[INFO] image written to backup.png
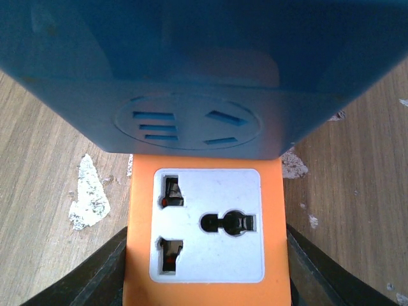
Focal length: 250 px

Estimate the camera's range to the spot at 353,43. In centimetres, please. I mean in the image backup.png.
Roughly 3.4 cm.

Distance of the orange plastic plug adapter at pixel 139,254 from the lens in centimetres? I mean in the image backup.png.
Roughly 7.4 cm.

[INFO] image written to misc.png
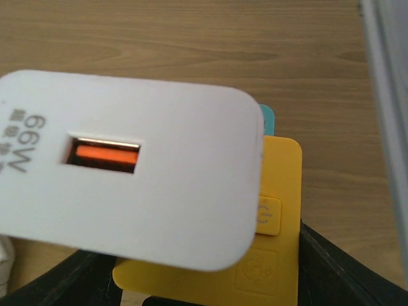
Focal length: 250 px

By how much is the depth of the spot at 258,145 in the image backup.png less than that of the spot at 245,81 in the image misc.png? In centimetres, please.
14.0 cm.

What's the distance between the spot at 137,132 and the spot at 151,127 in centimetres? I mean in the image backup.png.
Roughly 0.5 cm.

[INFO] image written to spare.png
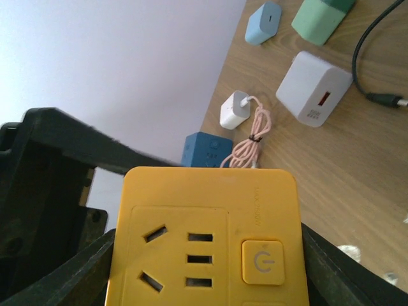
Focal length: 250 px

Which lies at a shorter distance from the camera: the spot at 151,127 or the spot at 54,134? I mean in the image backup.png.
The spot at 151,127.

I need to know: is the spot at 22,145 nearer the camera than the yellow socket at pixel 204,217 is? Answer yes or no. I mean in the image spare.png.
No.

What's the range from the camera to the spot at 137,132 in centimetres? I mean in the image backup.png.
Roughly 6.4 cm.

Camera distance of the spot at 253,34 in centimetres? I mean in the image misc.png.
Roughly 22.6 cm.

